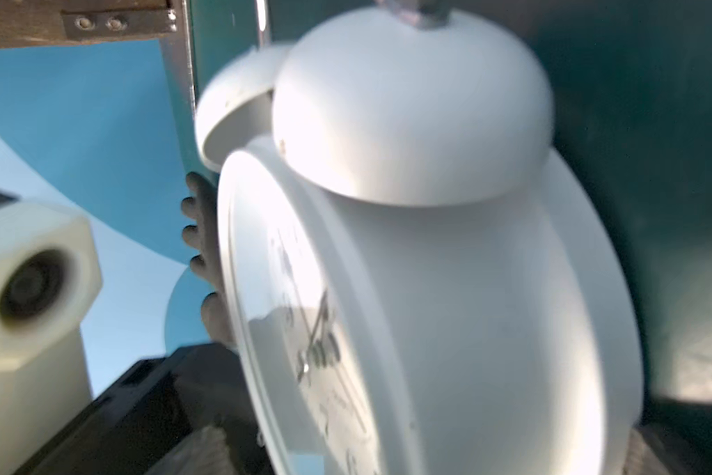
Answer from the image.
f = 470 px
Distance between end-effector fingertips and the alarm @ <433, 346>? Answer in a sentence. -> The gap from the gripper tips to the alarm @ <433, 346> is around 3.7 centimetres.
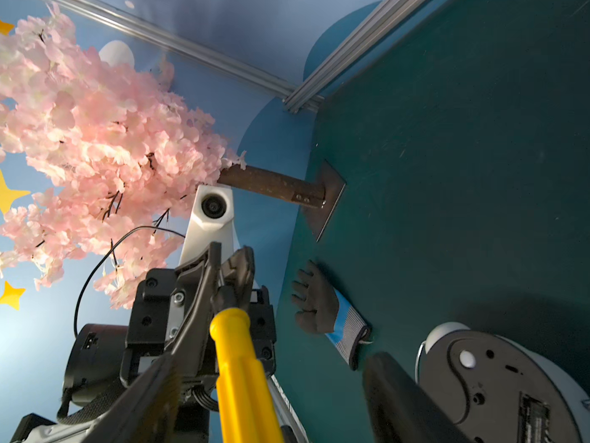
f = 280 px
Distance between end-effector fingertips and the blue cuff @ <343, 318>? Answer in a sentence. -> The gap from the gripper tips to the blue cuff @ <343, 318> is around 41.5 centimetres.
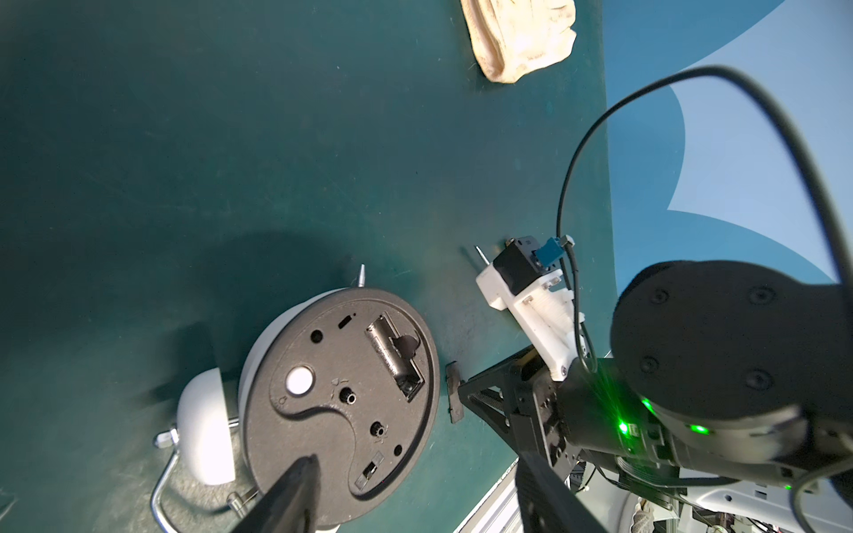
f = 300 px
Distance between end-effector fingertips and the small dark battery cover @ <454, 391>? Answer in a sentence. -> The gap from the gripper tips to the small dark battery cover @ <454, 391> is around 19.7 centimetres.
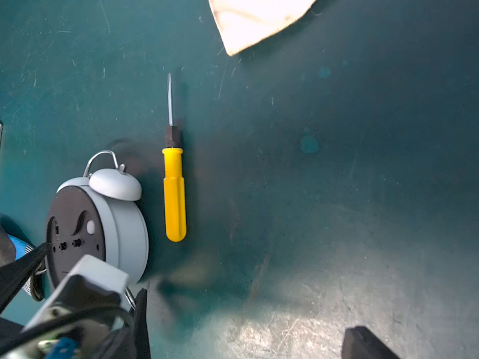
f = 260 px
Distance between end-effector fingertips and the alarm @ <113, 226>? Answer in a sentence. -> The gap from the gripper tips to the alarm @ <113, 226> is around 18.0 centimetres.
